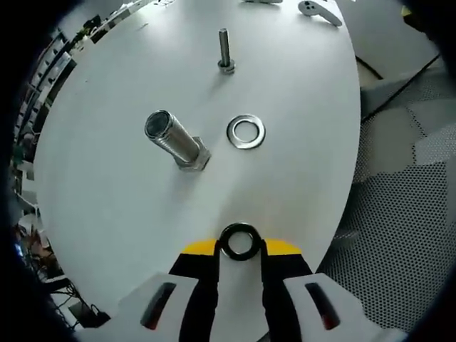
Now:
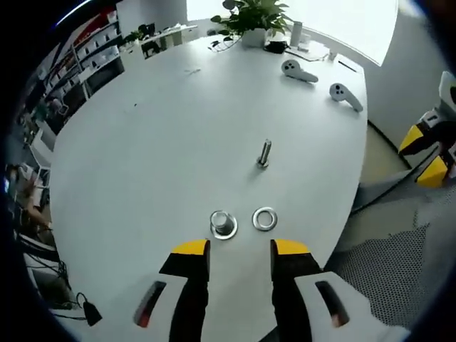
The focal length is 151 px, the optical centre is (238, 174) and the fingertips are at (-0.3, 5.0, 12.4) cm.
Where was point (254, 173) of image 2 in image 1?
[218, 81]
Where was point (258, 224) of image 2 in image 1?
[238, 140]
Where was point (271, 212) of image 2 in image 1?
[254, 120]
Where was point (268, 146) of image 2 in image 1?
[225, 34]
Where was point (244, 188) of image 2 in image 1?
[209, 100]
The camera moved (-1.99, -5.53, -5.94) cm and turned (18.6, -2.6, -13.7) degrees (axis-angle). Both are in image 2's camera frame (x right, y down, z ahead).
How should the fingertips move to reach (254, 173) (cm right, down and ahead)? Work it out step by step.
Match in image 1: (218, 81)
Lens distortion: too large to triangulate
Estimated depth: about 24.4 cm
Right of the camera = (x - centre x) * depth / focal length = (254 - 238) * 24.4 / 151 = 2.6 cm
Down from the camera = (y - centre y) * depth / focal length = (173 - 174) * 24.4 / 151 = -0.2 cm
Offset = (right, down, depth) - fingertips = (2.6, -0.2, 24.4) - (-0.3, 5.0, 12.4) = (2.9, -5.2, 12.0) cm
Between the fingers? no
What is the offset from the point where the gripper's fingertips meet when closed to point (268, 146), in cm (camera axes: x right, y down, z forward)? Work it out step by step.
Match in image 1: (225, 34)
Lens distortion: too large to triangulate
Estimated depth: about 20.3 cm
Right of the camera: about 4.3 cm
Down from the camera: about -3.8 cm
Offset = (right, down, depth) - fingertips = (4.3, -3.8, 20.3) - (-0.3, 5.0, 12.4) = (4.6, -8.8, 7.9) cm
Between the fingers? no
